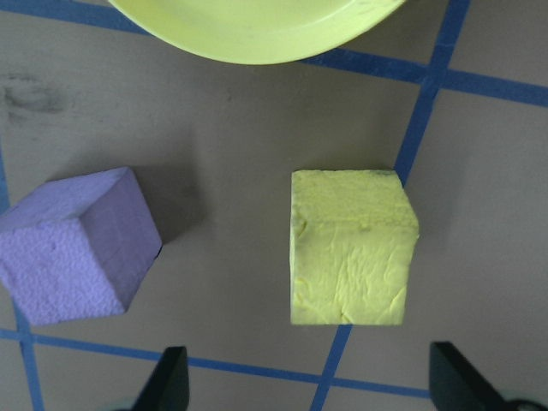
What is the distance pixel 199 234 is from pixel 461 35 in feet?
0.606

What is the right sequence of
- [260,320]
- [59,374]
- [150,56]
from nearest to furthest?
1. [150,56]
2. [260,320]
3. [59,374]

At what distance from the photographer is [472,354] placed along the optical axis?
11.79 inches

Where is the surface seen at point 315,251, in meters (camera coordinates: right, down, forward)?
(0.018, 0.022, 0.185)

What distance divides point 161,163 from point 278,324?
0.145 metres

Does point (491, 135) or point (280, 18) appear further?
point (491, 135)

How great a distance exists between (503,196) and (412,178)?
2.22 inches

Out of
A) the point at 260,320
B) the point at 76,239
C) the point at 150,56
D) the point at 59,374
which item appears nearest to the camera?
the point at 76,239

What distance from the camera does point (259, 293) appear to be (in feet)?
0.911

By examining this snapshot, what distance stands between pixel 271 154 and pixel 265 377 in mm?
192

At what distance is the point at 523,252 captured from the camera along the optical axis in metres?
0.253

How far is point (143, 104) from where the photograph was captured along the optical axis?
217 mm

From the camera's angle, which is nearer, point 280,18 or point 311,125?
point 280,18

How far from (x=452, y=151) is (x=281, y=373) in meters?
0.213

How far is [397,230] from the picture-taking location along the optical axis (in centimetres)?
17.8

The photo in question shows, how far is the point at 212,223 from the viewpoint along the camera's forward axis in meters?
0.252

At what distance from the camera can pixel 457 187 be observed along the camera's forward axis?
0.234 metres

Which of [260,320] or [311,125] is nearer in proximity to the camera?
[311,125]

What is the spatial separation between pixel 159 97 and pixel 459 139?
167 mm

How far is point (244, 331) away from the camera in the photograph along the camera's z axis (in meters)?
0.296

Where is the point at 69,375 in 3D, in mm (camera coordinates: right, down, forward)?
(-173, 142, 328)

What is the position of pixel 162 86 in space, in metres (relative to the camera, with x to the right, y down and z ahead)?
(-0.062, -0.063, 0.213)

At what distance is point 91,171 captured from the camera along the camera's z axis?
0.780 ft
